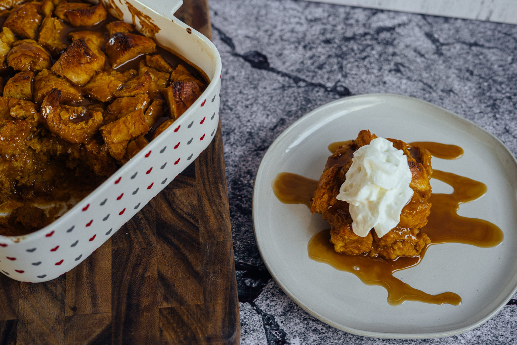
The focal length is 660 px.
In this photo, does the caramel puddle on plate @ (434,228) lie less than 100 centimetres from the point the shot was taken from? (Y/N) Y
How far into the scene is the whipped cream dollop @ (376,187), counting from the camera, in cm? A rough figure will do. 46
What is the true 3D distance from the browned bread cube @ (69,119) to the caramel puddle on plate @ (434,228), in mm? 281
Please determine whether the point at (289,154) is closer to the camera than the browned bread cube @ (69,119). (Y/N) N
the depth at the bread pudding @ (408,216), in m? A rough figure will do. 0.47
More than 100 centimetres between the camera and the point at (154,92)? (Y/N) N
